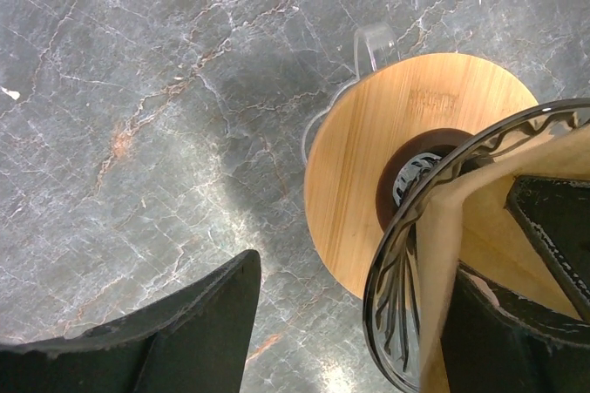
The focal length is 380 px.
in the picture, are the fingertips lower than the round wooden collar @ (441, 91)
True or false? true
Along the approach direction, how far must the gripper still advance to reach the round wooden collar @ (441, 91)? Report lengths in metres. 0.057
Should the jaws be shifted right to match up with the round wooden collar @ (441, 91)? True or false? true
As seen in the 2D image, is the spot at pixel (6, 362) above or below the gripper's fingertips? below
